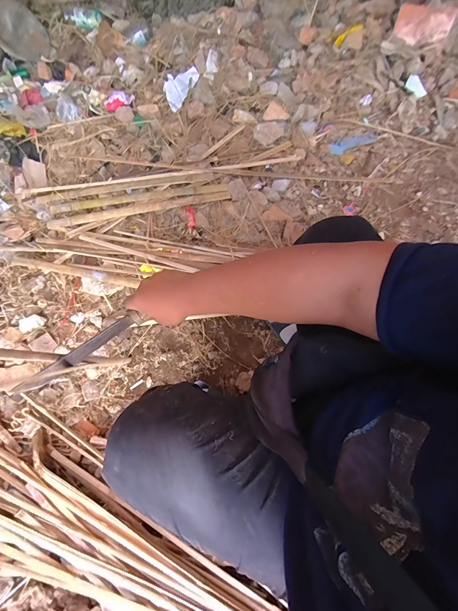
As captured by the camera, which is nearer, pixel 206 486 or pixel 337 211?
pixel 206 486

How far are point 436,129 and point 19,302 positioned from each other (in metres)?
1.499

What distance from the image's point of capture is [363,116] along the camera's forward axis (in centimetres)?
101.5

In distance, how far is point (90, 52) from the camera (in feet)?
3.502

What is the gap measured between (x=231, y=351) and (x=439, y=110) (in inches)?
46.05

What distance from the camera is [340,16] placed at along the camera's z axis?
1.182m

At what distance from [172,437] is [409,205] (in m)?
1.014

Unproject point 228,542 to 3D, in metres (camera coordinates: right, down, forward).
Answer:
(-0.001, 0.303, 0.360)

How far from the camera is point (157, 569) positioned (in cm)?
61.2

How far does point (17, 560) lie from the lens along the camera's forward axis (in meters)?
0.603

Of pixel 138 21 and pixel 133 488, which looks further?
pixel 138 21

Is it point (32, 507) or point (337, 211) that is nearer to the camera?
point (32, 507)

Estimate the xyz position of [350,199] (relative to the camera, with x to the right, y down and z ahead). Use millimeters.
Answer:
(409, -356, 947)

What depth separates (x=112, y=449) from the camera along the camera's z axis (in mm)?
381

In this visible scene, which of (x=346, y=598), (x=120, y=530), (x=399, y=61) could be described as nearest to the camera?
(x=346, y=598)

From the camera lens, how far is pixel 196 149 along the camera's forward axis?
961 mm

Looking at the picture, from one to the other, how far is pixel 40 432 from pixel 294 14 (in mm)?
1809

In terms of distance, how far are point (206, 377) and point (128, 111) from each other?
37.07 inches

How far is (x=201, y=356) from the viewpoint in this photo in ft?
2.679

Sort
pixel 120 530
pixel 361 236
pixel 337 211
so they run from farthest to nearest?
pixel 337 211 → pixel 120 530 → pixel 361 236

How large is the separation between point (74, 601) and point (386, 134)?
1.619m

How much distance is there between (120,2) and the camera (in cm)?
109.0

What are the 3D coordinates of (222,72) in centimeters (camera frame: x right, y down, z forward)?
(-2.3, -87.4, 105.3)
